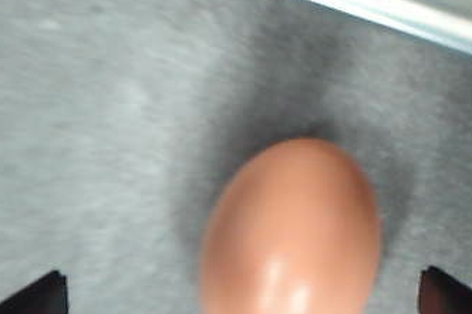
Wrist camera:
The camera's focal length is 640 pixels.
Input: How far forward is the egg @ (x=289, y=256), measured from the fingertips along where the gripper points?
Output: 1 in
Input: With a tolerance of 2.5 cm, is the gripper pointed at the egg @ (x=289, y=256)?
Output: yes
